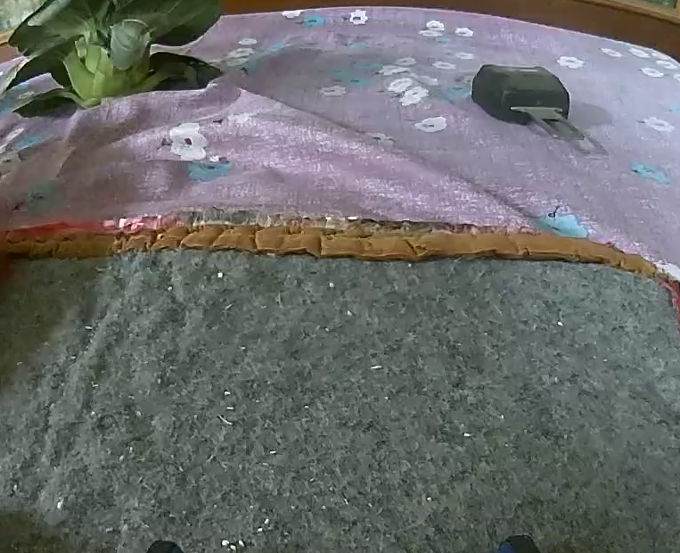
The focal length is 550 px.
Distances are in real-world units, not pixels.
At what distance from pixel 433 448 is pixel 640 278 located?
96mm

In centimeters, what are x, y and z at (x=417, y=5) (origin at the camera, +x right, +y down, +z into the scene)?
(16.6, -61.0, 110.7)

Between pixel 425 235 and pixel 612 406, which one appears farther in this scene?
pixel 425 235

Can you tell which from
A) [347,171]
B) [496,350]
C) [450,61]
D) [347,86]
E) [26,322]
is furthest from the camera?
[450,61]

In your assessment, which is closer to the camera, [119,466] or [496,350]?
[119,466]

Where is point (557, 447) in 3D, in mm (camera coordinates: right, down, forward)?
(57, 42, 129)

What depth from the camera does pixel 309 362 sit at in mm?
157

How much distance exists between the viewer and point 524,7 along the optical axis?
42.79 inches

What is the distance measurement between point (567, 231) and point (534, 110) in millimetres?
122

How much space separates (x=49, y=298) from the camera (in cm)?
18.6

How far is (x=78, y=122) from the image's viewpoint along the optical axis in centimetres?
34.1

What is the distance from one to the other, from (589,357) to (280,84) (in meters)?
0.296

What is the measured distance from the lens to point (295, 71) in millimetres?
396

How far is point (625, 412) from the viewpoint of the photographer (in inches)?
5.31

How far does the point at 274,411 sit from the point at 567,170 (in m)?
0.198

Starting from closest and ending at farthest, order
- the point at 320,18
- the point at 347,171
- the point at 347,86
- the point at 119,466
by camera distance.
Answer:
the point at 119,466 < the point at 347,171 < the point at 347,86 < the point at 320,18

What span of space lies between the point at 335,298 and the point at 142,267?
7.4 centimetres

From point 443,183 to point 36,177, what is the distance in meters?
0.224

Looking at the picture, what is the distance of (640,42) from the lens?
1090 millimetres

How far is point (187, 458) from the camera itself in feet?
0.436

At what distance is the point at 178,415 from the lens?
5.66 inches

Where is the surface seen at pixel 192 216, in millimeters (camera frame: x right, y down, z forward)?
(-57, -25, 210)
